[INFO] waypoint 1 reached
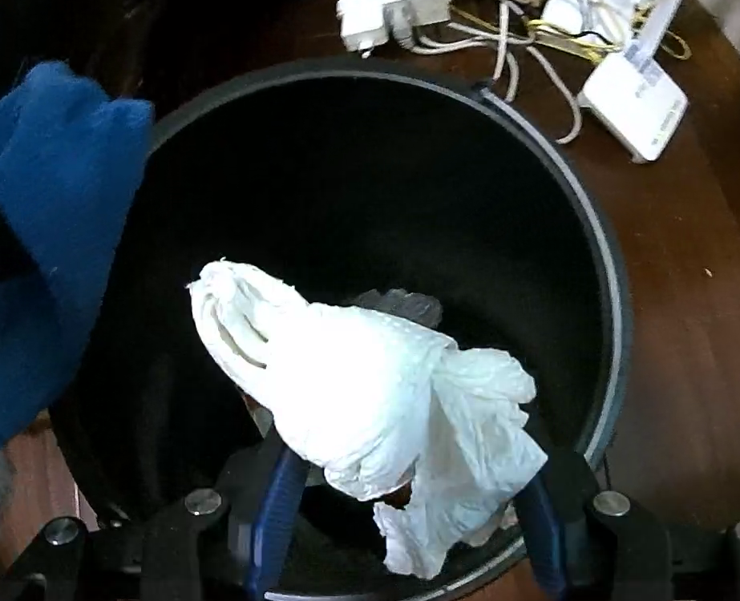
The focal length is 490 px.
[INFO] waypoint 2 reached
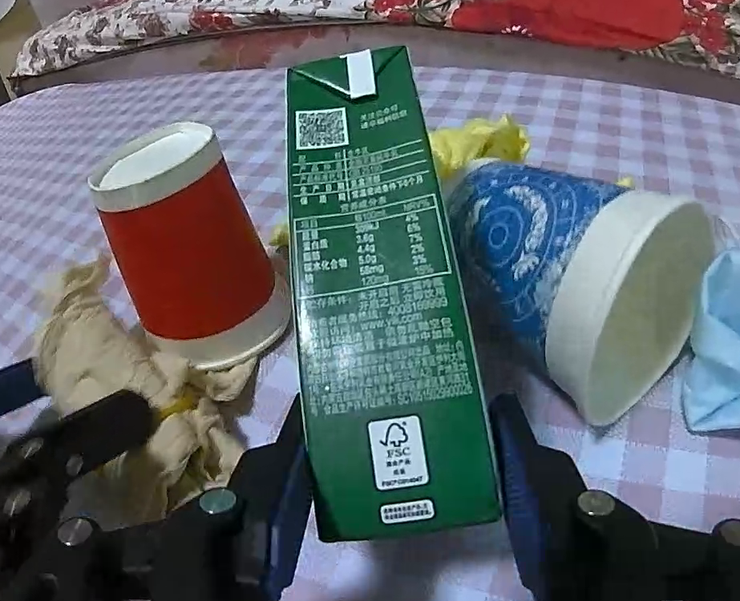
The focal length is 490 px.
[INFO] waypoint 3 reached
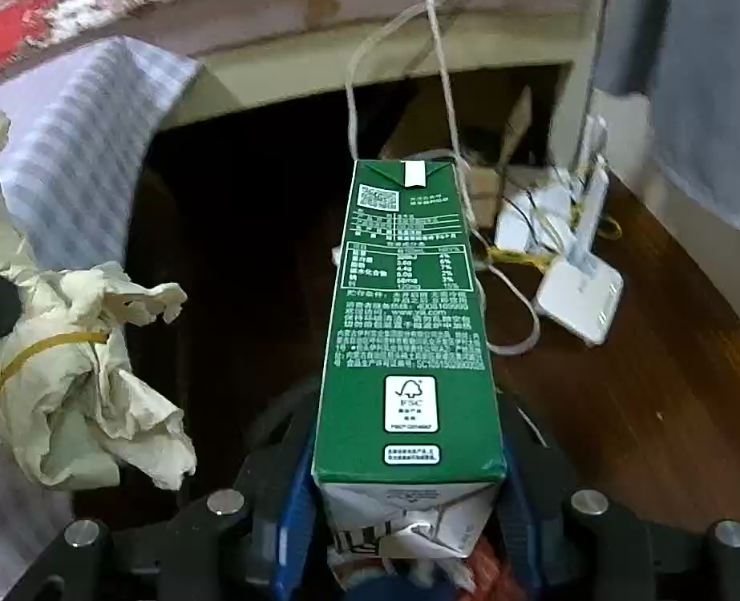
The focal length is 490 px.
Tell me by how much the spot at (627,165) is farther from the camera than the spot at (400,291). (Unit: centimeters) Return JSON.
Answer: {"estimate_cm": 62.7}
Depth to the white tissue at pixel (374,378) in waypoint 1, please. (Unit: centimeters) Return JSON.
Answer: {"estimate_cm": 8.9}
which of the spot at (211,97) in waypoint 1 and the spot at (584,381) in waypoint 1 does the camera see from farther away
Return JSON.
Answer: {"estimate": "spot at (211,97) in waypoint 1"}
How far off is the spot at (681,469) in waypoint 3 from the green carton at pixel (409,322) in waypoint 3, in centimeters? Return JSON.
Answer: {"estimate_cm": 59.7}
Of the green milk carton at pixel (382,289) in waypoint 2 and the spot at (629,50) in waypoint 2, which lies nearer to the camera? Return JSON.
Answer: {"estimate": "green milk carton at pixel (382,289) in waypoint 2"}
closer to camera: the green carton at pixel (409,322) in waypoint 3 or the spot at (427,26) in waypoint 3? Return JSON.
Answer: {"estimate": "green carton at pixel (409,322) in waypoint 3"}
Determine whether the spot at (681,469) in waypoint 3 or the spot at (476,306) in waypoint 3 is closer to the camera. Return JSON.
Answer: {"estimate": "spot at (476,306) in waypoint 3"}
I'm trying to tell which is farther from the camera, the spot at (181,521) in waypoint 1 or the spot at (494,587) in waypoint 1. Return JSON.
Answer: {"estimate": "spot at (494,587) in waypoint 1"}
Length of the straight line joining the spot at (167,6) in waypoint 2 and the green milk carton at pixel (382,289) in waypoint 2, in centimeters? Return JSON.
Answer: {"estimate_cm": 59.6}
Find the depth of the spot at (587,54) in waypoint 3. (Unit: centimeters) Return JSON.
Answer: {"estimate_cm": 71.4}
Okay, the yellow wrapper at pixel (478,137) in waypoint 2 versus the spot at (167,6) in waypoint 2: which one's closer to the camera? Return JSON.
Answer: {"estimate": "yellow wrapper at pixel (478,137) in waypoint 2"}
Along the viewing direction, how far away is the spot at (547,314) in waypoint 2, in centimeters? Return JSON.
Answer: {"estimate_cm": 12.3}
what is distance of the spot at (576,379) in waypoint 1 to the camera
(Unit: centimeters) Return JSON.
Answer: {"estimate_cm": 19.4}
